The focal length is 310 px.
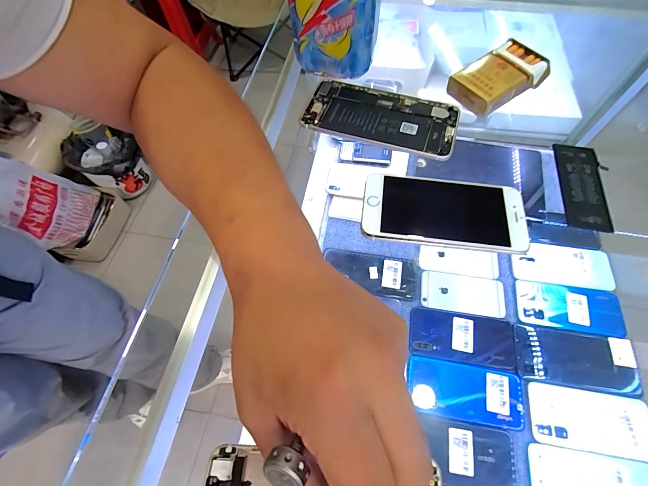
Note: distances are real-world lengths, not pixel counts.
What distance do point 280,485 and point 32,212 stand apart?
1.408 m

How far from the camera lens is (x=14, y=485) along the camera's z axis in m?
0.969

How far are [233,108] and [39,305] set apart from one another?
53.0cm

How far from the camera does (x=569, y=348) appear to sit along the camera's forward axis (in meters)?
0.461

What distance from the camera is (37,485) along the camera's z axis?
0.974m

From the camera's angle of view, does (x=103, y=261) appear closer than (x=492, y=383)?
No

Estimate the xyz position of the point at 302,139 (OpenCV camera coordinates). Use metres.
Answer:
(-0.044, -0.231, 0.701)

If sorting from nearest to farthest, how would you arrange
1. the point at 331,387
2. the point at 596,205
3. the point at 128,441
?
the point at 331,387, the point at 596,205, the point at 128,441

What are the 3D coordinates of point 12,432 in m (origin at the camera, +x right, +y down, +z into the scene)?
(-0.598, 0.365, 0.640)

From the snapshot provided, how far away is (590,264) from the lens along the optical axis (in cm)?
51.6

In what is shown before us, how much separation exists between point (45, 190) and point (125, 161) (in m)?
0.268

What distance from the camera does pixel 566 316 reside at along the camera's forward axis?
47.7cm

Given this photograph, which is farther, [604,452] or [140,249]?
[140,249]

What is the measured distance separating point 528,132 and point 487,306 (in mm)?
421

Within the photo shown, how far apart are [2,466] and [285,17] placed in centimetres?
199.8

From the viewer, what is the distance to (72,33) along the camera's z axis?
0.218 metres

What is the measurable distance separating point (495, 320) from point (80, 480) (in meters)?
1.142

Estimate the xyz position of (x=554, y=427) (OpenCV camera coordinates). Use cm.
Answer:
(31.4, 25.0, 41.3)

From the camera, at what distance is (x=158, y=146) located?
0.796 ft

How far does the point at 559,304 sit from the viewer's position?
487mm

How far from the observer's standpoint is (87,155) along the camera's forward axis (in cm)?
130.2

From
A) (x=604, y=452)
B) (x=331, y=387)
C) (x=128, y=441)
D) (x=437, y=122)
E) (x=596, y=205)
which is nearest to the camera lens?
(x=331, y=387)

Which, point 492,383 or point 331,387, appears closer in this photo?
point 331,387
